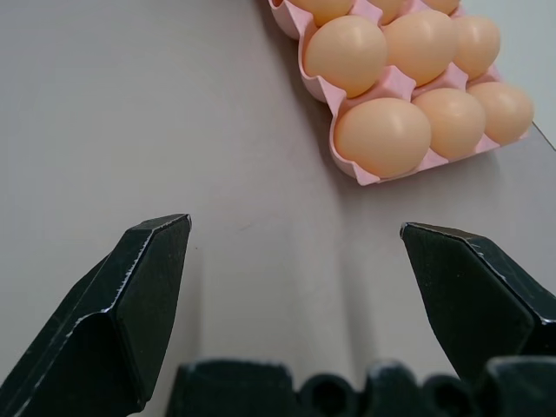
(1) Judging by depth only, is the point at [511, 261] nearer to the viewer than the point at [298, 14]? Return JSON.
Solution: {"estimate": true}
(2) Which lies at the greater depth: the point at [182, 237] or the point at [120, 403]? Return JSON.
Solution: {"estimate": "point at [182, 237]"}
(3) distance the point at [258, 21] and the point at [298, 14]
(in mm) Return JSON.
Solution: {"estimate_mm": 50}
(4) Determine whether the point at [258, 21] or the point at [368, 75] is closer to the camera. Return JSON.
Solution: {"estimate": "point at [368, 75]"}
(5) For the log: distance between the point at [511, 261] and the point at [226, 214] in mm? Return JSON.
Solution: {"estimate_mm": 113}
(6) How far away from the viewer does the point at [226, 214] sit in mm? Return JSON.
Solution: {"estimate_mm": 157}
